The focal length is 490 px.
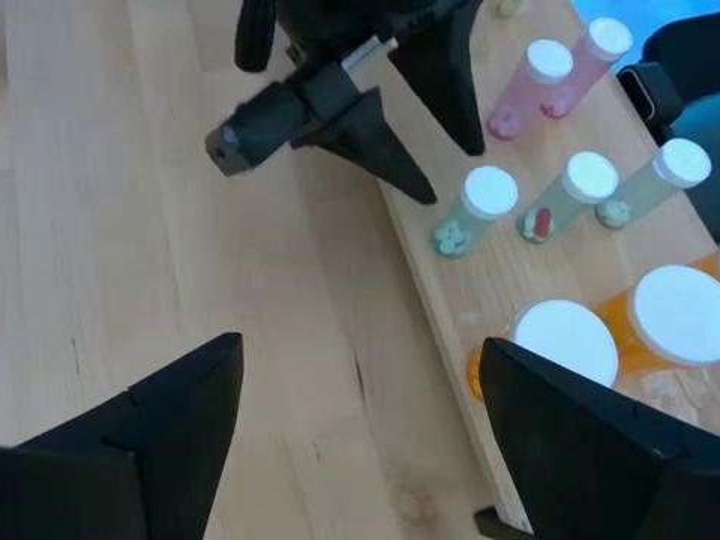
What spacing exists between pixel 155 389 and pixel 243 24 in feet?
0.665

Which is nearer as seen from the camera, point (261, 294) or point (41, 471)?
point (41, 471)

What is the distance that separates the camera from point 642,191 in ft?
0.946

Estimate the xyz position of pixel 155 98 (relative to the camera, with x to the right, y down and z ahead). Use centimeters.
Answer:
(-15.5, -13.0, 35.4)

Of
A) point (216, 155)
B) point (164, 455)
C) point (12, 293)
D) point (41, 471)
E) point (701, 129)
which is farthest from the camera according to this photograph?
point (701, 129)

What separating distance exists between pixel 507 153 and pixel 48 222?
0.309 meters

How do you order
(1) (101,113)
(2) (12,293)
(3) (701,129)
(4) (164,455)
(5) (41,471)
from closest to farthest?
(5) (41,471)
(4) (164,455)
(2) (12,293)
(1) (101,113)
(3) (701,129)

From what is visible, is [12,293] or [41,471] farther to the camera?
[12,293]

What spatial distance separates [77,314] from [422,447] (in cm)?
22.8

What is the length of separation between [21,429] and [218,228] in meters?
0.167

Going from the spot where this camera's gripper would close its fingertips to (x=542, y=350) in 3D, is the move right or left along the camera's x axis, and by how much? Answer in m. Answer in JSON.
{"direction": "right", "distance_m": 0.076}

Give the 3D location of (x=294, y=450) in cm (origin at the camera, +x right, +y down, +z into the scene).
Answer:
(-3.9, 10.6, 28.2)

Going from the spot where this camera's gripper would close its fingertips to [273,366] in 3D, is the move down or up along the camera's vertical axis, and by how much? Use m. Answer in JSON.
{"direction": "down", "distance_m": 0.040}

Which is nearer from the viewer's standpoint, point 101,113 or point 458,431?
point 458,431

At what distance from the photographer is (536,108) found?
311 millimetres

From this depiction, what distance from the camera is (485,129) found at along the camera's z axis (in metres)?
0.336

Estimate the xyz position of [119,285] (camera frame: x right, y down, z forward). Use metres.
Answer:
(-0.155, 0.010, 0.299)

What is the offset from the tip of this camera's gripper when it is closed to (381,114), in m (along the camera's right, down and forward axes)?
(0.009, -0.091, 0.115)

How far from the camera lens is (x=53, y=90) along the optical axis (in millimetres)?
342

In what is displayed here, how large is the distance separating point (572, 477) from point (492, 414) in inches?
1.03

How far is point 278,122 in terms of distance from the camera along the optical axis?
0.195 metres

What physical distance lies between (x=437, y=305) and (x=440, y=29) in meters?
0.143

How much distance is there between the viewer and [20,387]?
266 millimetres

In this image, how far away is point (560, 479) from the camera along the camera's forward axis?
7.8cm

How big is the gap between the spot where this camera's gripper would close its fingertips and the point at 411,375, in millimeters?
209

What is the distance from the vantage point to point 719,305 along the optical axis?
0.746 ft

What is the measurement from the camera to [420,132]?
1.067 ft
